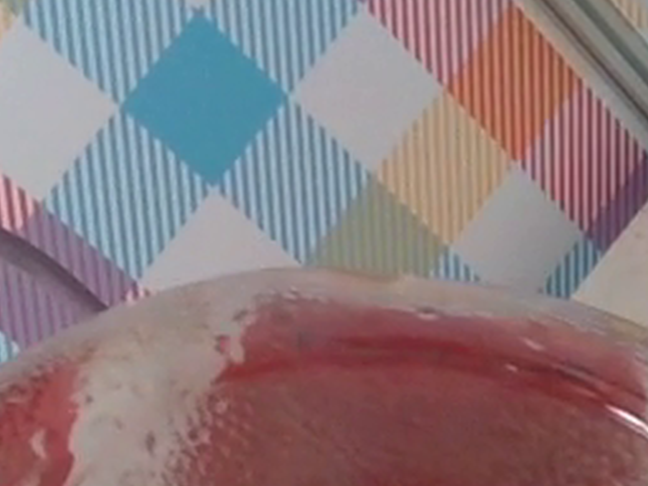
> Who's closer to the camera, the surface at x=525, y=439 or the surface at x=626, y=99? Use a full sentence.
When the surface at x=525, y=439 and the surface at x=626, y=99 are compared by distance to the camera, the closer is the surface at x=525, y=439.
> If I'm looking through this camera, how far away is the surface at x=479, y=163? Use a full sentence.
The surface at x=479, y=163 has a depth from the camera of 79.7 centimeters.
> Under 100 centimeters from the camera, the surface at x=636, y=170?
yes
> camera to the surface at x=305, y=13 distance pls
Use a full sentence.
Seen from the camera, the surface at x=305, y=13 lies at a depth of 73.8 centimeters.
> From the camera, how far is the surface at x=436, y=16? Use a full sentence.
The camera sees the surface at x=436, y=16 at a depth of 77.3 centimeters.
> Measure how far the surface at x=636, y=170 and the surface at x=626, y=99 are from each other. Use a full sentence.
The direct distance between the surface at x=636, y=170 and the surface at x=626, y=99 works out to 6.1 centimeters.
